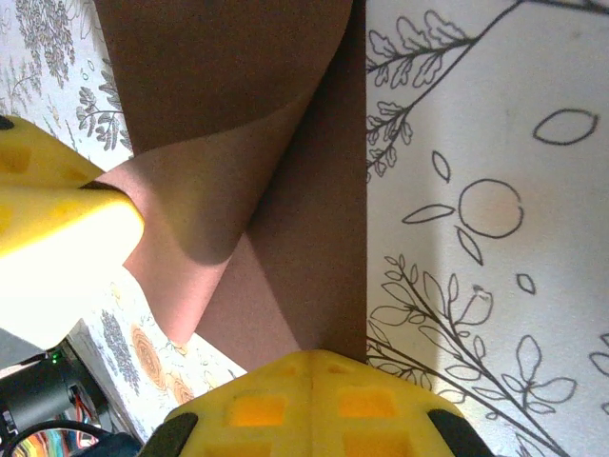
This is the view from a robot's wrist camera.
Comparing how far the surface at (24, 124) and the surface at (296, 390) are from the camera, the nearer is the surface at (296, 390).
From the viewpoint of this photo, the surface at (122, 260) is 9.7 centimeters away.
The distance between the lens and the surface at (323, 353) is 8.6 centimeters.
In this photo, of the surface at (166, 98) and the surface at (336, 248), the one closer to the camera is the surface at (336, 248).
The surface at (199, 303) is at a depth of 11.7 centimeters.
